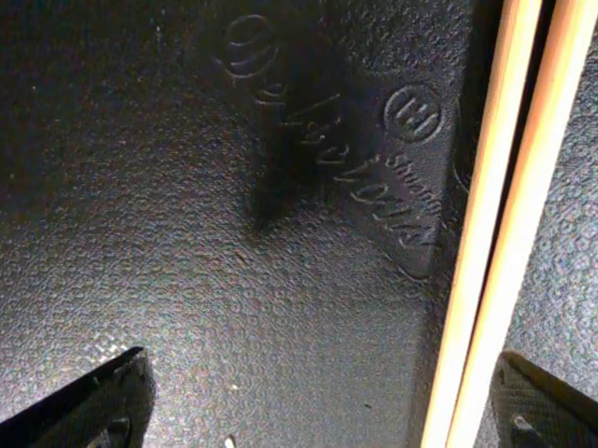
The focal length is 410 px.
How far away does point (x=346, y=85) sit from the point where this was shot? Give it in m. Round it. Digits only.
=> 0.10
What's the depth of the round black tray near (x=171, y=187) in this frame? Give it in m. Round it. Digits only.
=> 0.11
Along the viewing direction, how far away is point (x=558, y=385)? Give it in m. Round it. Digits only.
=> 0.07
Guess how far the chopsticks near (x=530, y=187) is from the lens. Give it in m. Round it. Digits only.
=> 0.10
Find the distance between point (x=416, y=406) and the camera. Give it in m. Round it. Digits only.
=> 0.13
